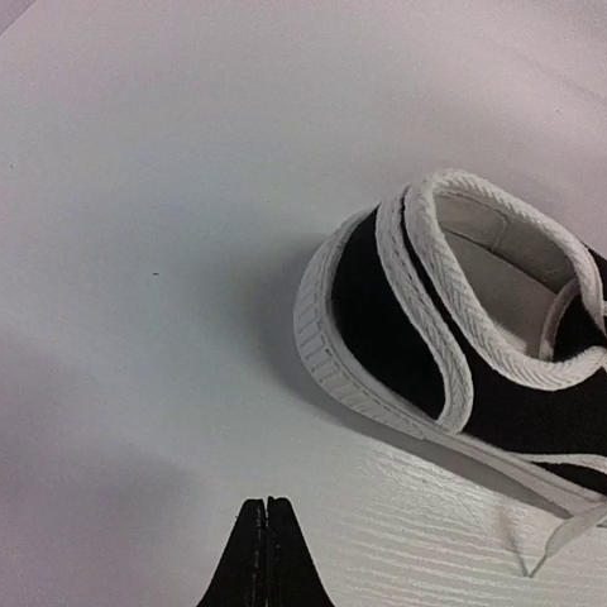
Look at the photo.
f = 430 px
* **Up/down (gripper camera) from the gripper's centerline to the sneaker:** Up.
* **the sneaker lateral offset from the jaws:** Right 4.6 centimeters.
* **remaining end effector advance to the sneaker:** 2.4 centimeters.
